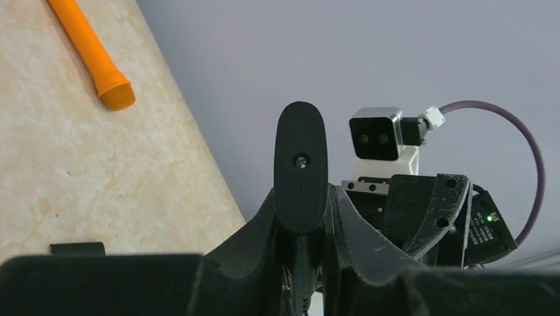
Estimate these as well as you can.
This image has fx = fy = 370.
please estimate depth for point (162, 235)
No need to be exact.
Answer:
Approx. 23 in.
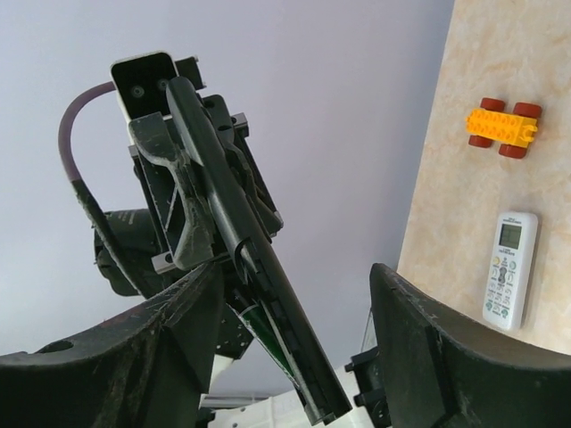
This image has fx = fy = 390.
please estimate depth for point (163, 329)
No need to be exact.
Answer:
Approx. 3 in.
